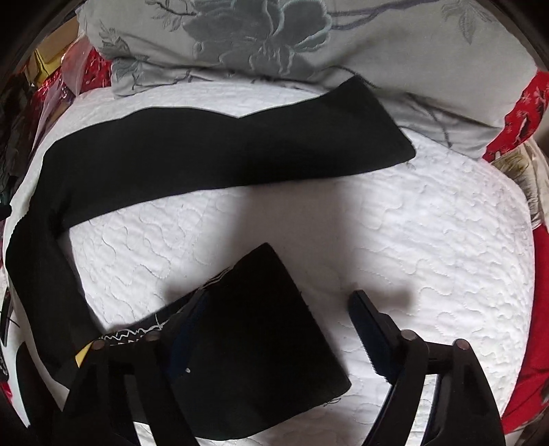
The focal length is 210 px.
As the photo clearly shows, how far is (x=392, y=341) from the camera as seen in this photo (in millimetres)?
67

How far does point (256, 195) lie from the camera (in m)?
0.14

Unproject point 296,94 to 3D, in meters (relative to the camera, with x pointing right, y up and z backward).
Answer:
(0.018, 0.150, -0.188)

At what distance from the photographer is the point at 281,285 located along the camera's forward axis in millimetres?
118

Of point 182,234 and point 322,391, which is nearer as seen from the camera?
point 322,391

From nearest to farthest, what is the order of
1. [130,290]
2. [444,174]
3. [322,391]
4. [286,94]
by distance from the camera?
[322,391], [130,290], [444,174], [286,94]

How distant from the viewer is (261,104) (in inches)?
7.10

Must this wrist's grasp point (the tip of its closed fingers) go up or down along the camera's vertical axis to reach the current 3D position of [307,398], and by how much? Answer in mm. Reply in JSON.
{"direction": "down", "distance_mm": 57}

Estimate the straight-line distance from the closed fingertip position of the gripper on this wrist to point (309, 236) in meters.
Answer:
0.04

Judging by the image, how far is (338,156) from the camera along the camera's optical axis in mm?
143

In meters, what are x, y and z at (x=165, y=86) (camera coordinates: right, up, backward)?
(-0.173, 0.226, -0.224)

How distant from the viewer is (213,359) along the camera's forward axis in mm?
104

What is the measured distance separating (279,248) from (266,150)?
0.07 metres

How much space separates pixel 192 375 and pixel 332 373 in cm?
8.4

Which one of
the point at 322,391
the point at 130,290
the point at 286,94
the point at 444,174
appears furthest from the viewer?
the point at 286,94

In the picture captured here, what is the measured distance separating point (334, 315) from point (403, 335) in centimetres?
4.9

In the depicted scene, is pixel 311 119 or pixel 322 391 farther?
pixel 311 119

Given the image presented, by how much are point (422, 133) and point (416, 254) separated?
0.14 meters

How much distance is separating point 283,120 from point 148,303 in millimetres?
176

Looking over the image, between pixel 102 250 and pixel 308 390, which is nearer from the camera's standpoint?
pixel 308 390

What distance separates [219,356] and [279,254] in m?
0.07

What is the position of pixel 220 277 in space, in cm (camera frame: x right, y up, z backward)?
(-3.5, -2.5, -12.2)

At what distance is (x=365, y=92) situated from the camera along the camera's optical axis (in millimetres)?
152

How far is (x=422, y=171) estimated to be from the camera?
0.15m

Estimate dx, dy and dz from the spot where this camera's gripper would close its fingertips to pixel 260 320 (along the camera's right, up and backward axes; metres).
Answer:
(-0.012, -0.011, 0.018)

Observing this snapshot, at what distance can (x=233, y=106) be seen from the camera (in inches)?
7.11

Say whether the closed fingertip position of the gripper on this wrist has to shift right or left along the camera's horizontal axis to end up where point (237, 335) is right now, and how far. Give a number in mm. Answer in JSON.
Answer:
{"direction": "left", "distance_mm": 25}
